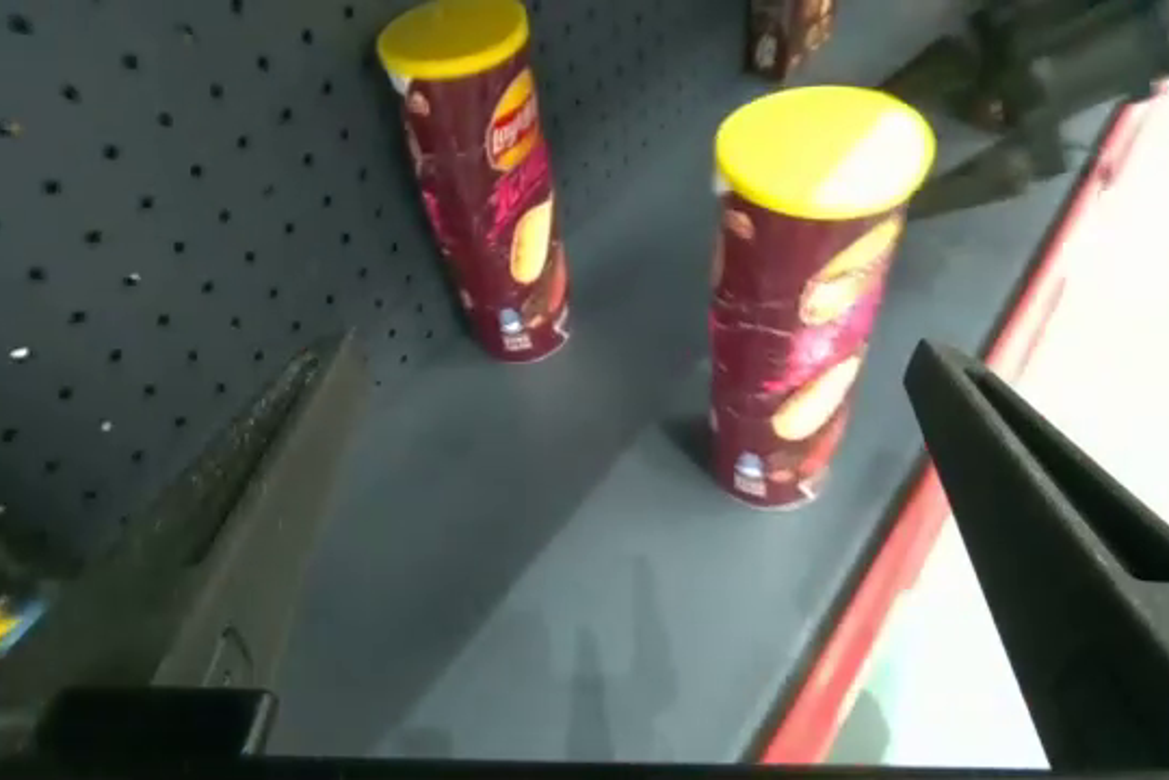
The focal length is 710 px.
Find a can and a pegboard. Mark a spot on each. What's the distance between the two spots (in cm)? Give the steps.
Can: at (451, 46), depth ~ 31.2 cm
Pegboard: at (156, 219), depth ~ 29.4 cm
Offset across the image ~ 14.5 cm
Depth offset = 31.2 - 29.4 = 1.8 cm
Straight-line distance = sqrt(offset across the image**2 + depth offset**2) = sqrt(14.5**2 + 1.8**2) = 14.6 cm
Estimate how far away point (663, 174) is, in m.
0.56
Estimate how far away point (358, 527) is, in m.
0.40
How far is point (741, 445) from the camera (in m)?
0.34
